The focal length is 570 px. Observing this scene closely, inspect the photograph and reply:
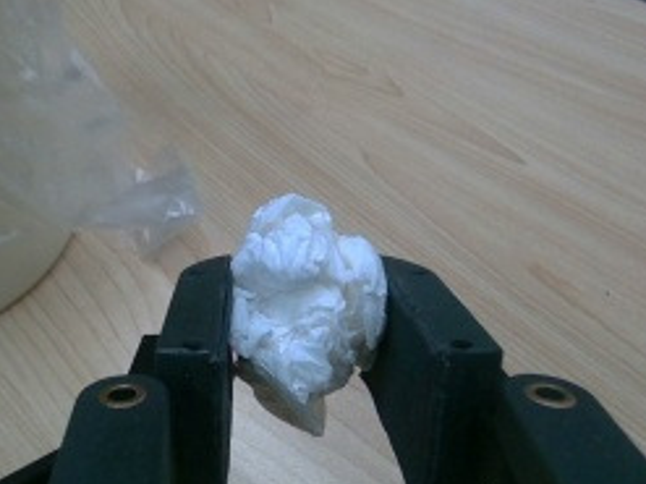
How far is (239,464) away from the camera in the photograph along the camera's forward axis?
0.590 ft

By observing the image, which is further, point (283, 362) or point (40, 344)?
point (40, 344)

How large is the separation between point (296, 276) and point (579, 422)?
0.044 m

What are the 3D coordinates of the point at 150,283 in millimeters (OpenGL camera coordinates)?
(-69, -17, -220)

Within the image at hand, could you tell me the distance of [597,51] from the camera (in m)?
0.339

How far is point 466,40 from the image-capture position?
33.8cm

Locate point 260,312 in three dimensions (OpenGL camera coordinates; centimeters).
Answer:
(-1.1, -1.2, -9.4)

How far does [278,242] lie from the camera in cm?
9.6

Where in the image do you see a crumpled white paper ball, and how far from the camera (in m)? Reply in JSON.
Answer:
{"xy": [307, 304], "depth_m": 0.093}

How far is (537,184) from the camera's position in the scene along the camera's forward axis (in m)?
0.270

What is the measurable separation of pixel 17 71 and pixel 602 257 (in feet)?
0.748

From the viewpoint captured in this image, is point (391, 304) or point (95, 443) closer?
point (95, 443)

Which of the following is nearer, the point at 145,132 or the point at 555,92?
the point at 145,132

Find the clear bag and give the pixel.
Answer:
(147, 202)

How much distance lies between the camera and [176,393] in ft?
0.240

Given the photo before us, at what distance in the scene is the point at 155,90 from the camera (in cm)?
29.4

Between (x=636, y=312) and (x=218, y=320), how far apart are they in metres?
0.202

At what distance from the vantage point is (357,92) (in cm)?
30.3
